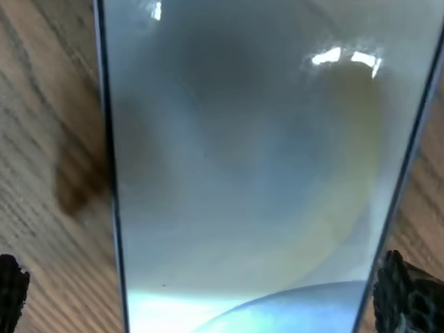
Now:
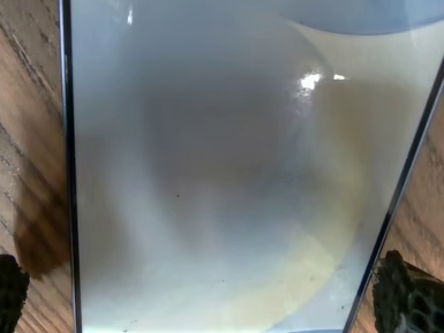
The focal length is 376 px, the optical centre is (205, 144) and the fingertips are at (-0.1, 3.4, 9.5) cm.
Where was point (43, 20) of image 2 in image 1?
[78, 5]
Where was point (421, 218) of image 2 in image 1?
[439, 173]
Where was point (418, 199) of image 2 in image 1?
[434, 154]
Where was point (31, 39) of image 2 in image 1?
[69, 23]
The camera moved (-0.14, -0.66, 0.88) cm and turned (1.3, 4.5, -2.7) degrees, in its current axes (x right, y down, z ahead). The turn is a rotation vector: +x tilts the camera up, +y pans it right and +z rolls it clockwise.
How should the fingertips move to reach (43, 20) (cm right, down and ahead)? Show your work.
Same point in image 1: (78, 5)
Lens distortion: small
Corrected for the turn = (78, 5) rotated by (-1.3, -4.5, 2.7) degrees = (52, 4)
Shift in y = 4 - 20 = -16 px
Pixels from centre = 4 - 144 = -140 px
Depth = (focal length * move down - pixels from centre * move ahead) / shift = (376 * (-0.66) - (-140) * 0.88) / (-16) = (-248.16 - (-123.2)) / (-16) = -124.96 / (-16) = 7.8 cm
Right of the camera = (x - centre x) * depth / focal length = (43 - 205) * 7.8 / 376 = -3.4 cm
Down from the camera = (y - centre y) * depth / focal length = (20 - 144) * 7.8 / 376 = -2.6 cm
Offset = (right, down, depth) - fingertips = (-3.4, -2.6, 7.8) - (-0.1, 3.4, 9.5) = (-3.3, -6.0, -1.7) cm
If I closed now, would that point be between the fingertips? no
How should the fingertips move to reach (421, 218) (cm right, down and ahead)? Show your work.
Same point in image 1: (439, 173)
Lens distortion: small
Corrected for the turn = (439, 173) rotated by (-1.3, -4.5, 2.7) degrees = (399, 190)
Shift in y = 190 - 218 = -28 px
Pixels from centre = 190 - 144 = 46 px
Depth = (focal length * move down - pixels from centre * move ahead) / shift = (376 * (-0.66) - 46 * 0.88) / (-28) = (-248.16 - 40.48) / (-28) = -288.64 / (-28) = 10.3 cm
Right of the camera = (x - centre x) * depth / focal length = (421 - 205) * 10.3 / 376 = 5.9 cm
Down from the camera = (y - centre y) * depth / focal length = (218 - 144) * 10.3 / 376 = 2.0 cm
Offset = (right, down, depth) - fingertips = (5.9, 2.0, 10.3) - (-0.1, 3.4, 9.5) = (6.0, -1.4, 0.8) cm
If I closed now, would that point be between the fingertips? no
